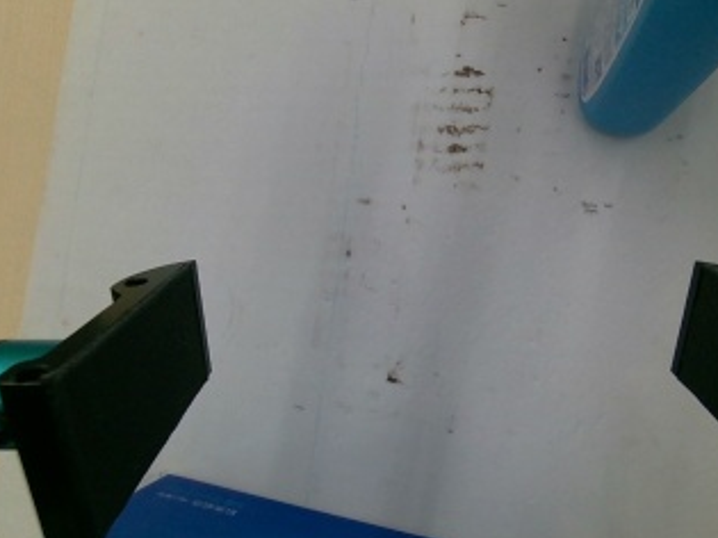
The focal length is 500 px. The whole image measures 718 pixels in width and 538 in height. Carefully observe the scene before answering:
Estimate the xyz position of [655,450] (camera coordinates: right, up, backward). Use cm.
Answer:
(15.7, -9.6, -24.9)

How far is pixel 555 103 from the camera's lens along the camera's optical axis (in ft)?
0.88

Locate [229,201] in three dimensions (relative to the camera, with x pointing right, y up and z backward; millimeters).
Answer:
(-79, 41, -310)

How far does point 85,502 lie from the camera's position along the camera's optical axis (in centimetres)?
6.5

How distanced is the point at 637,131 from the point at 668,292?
88 mm

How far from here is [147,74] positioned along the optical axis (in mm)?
328

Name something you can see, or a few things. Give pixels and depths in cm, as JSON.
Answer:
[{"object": "open blue cardboard box", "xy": [254, 520], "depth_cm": 26.6}]

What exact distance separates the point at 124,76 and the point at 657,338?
1.180ft

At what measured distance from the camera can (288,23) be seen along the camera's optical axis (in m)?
0.31

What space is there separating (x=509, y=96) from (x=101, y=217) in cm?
26.4

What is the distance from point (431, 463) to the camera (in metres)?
0.27

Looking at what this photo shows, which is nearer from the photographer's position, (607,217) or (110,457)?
(110,457)

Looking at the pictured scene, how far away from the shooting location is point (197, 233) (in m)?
0.31

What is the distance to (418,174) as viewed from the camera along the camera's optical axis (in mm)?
285

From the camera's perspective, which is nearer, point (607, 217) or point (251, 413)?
point (607, 217)

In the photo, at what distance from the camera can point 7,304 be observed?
0.35 m

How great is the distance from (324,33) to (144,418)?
27.8 centimetres

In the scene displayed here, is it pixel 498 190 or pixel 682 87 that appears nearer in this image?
pixel 682 87
